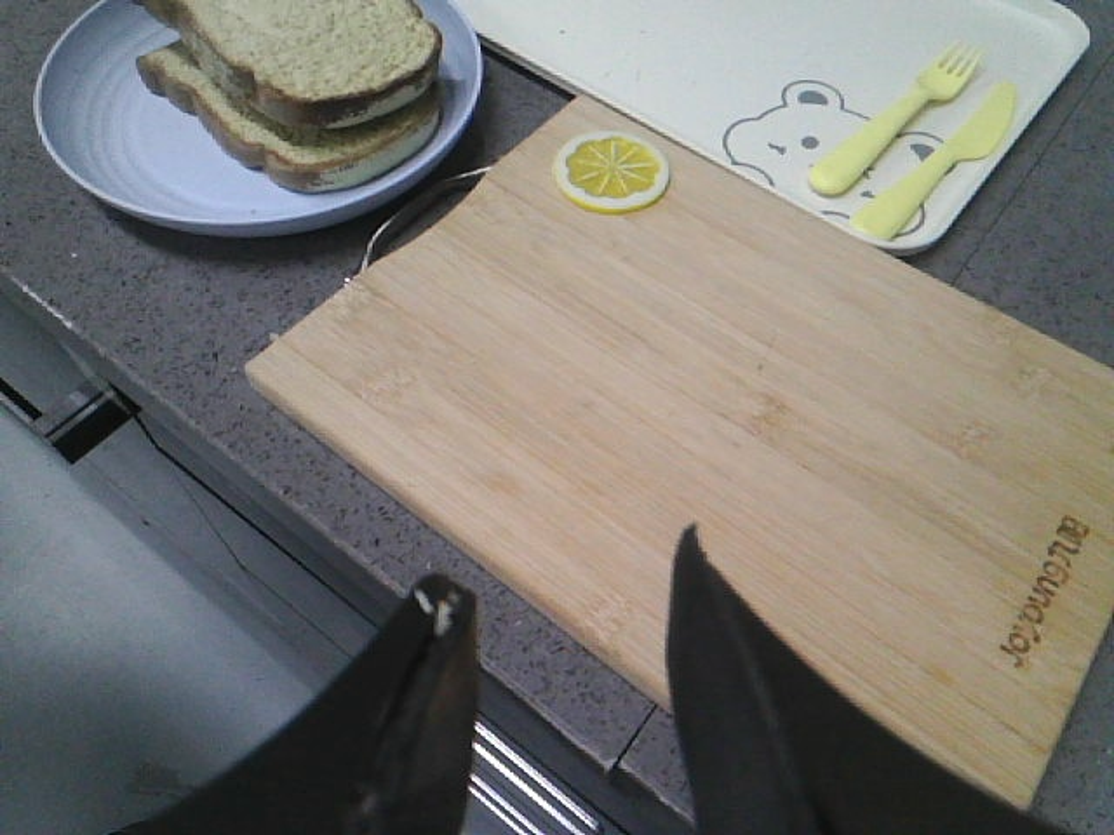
The width across the lemon works out to 2.3 in.
From where the picture was taken, the yellow fork is about 19.6 in away.
Along the camera's viewing axis, the lemon is 16.9 in out.
